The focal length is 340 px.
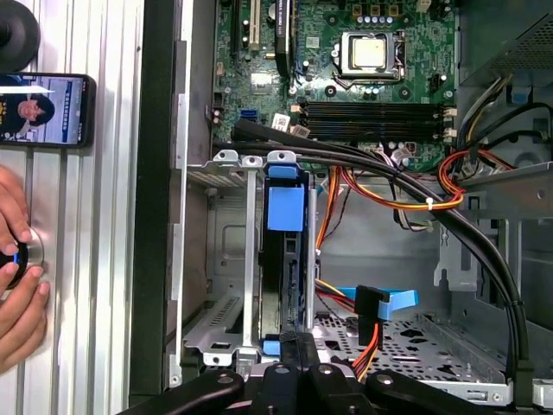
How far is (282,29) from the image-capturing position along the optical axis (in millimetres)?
279

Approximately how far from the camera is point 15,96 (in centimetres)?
36.7

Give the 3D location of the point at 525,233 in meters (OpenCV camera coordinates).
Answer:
(0.214, 0.018, 0.290)

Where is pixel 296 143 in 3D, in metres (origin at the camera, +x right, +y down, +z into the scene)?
(0.016, -0.055, 0.275)

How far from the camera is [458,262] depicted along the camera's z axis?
294 mm

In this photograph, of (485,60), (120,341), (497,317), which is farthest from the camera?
(120,341)

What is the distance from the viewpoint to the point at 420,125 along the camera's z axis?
33.5 centimetres

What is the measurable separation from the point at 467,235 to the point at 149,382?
0.759 feet

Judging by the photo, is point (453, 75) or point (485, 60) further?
point (453, 75)

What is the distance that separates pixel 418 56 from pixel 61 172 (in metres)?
0.401

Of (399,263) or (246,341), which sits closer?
(246,341)

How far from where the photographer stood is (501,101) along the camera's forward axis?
0.347 meters

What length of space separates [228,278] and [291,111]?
181 millimetres

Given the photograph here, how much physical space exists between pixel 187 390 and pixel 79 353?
0.344 m

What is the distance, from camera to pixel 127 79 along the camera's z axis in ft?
1.231

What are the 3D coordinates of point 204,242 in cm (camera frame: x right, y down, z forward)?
(-7.3, 3.1, 34.5)

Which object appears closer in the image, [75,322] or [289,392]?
[289,392]

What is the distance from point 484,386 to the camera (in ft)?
0.612

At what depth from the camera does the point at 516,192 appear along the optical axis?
0.243 metres

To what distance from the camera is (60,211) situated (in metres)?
0.376

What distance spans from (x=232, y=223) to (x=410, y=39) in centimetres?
26.3

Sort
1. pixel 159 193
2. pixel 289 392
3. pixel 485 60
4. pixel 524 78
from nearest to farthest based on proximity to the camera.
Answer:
pixel 289 392 < pixel 159 193 < pixel 485 60 < pixel 524 78

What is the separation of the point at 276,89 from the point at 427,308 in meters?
0.273
